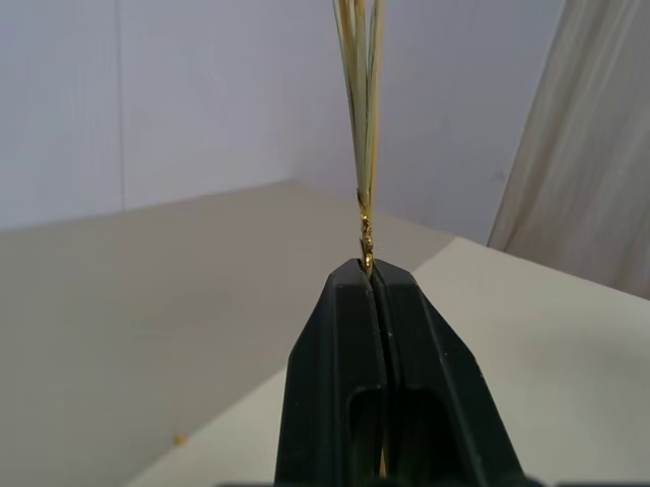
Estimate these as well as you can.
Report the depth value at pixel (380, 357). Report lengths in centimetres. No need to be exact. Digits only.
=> 6
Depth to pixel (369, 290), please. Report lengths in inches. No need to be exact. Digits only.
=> 3
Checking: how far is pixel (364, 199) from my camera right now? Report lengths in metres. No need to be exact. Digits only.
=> 0.09
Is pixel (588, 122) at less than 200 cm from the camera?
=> yep
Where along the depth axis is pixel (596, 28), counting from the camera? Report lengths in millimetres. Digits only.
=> 1244
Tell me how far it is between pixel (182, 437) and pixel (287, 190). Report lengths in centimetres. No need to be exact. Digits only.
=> 61
